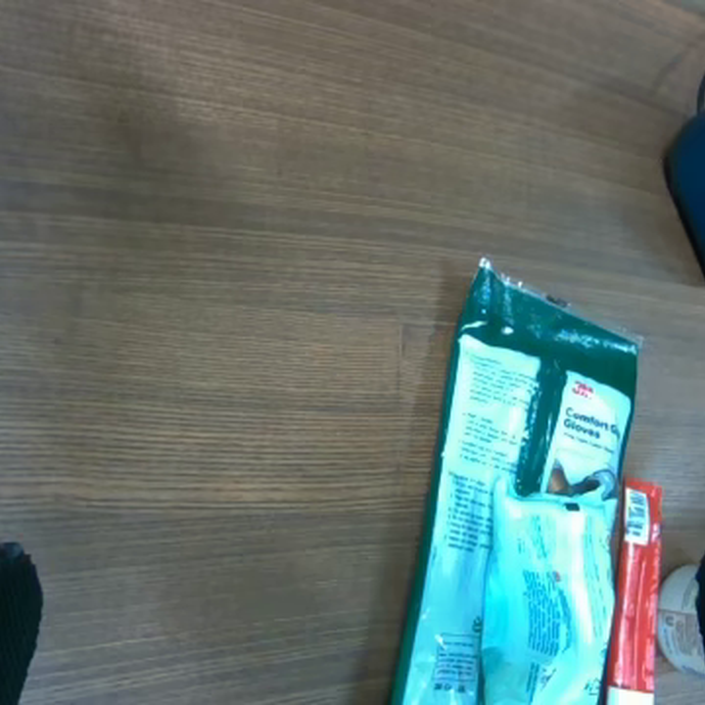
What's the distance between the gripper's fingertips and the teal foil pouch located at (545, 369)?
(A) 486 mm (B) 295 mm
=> (B) 295 mm
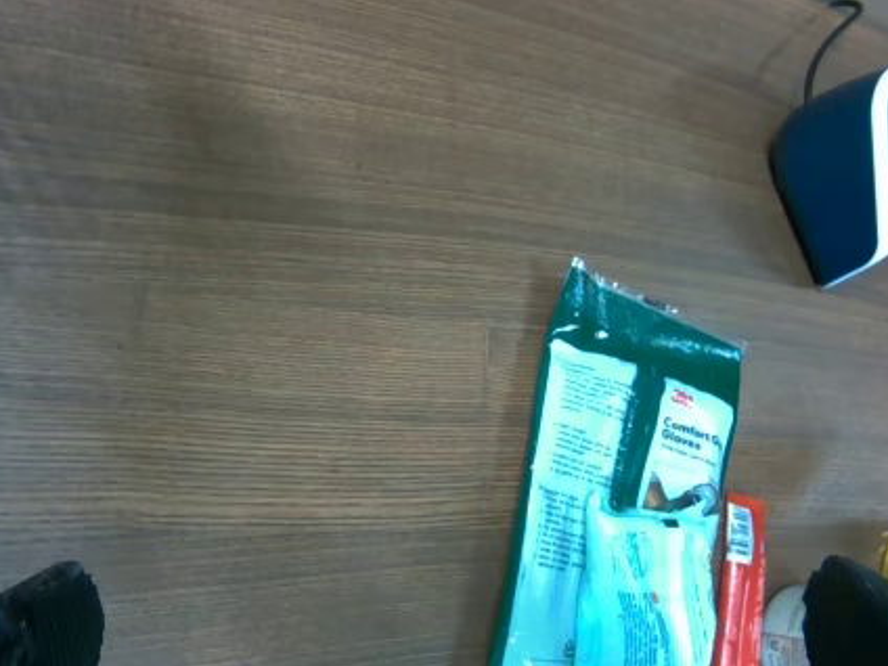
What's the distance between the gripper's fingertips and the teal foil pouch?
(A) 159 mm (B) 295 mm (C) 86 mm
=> (B) 295 mm
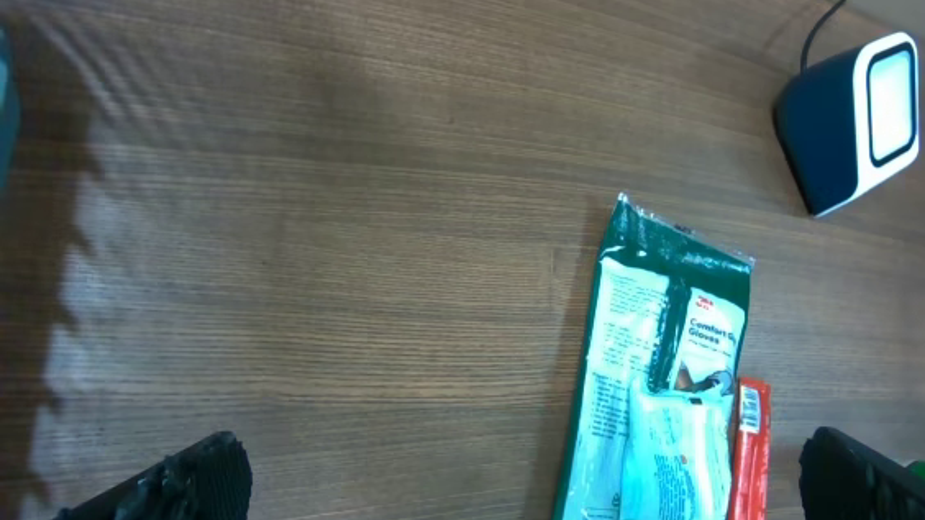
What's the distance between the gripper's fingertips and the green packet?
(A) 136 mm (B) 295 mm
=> (B) 295 mm
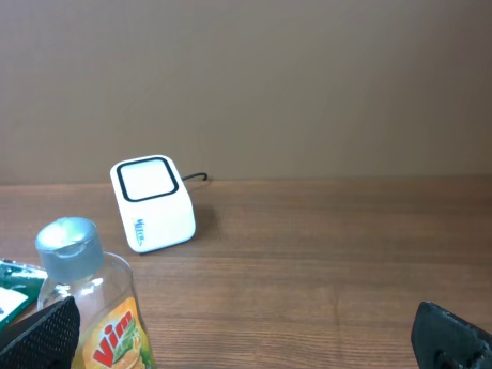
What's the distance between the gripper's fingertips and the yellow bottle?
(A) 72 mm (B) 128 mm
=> (B) 128 mm
